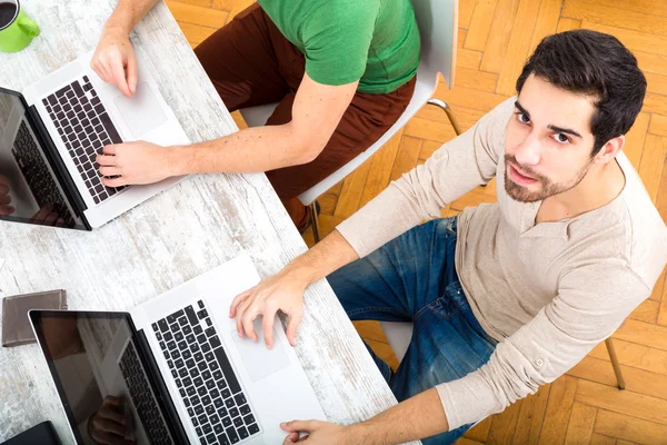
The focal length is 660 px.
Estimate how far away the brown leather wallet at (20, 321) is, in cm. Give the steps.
Edge pixels: (2, 308), (66, 308)
Real span: about 11.9 cm
Span in the image = 66 - 2 = 64 px
Distance = focal length * real span / span in the image = 660 * 11.9 / 64 = 122.7 cm
